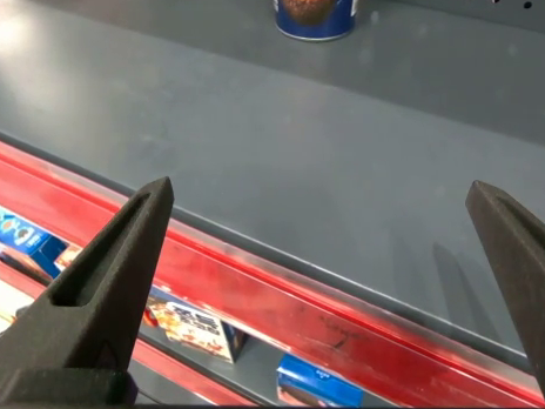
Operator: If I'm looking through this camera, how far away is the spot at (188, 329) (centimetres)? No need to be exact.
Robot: The spot at (188, 329) sits about 50 centimetres away.
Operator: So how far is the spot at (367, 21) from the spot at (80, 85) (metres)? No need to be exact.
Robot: Close to 0.23 metres.
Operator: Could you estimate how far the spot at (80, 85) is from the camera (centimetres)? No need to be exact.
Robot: It's about 26 centimetres away.
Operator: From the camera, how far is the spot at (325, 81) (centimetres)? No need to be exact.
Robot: That's 27 centimetres.
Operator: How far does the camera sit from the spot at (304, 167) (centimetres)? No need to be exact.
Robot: 22 centimetres from the camera.
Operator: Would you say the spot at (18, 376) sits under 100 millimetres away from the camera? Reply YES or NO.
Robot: YES
